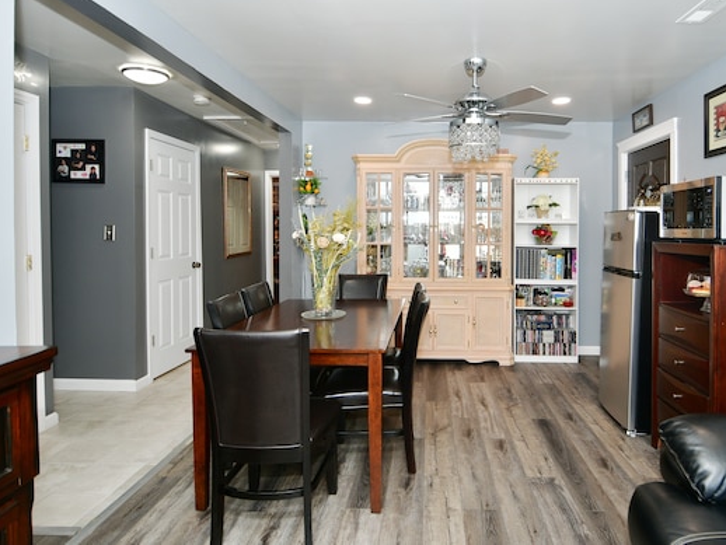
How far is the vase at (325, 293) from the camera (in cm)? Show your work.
Opposite edges: (318, 274), (318, 320)
Physical size ≈ 27.0 cm
Apparent size = 320 - 274 = 46 px
Focal length ≈ 490 px
Distance from the camera = focal length * physical size / apparent size = 490 * 27.0 / 46 = 287.6 cm
